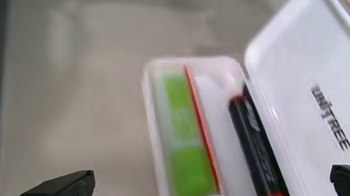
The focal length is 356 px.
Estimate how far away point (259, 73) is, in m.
0.314
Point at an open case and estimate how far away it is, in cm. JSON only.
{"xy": [344, 132], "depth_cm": 23.2}
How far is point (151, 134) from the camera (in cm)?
28.3
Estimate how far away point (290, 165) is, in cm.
27.0
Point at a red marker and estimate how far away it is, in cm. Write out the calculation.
Position in the image: (262, 168)
Opposite edges: (251, 175), (272, 167)
Apparent size = √((272 - 251)² + (175 - 167)²) = 22 px
True size ≈ 1.6 cm
Depth = focal length · true size / apparent size = 356 · 1.6 / 22 = 25.9 cm
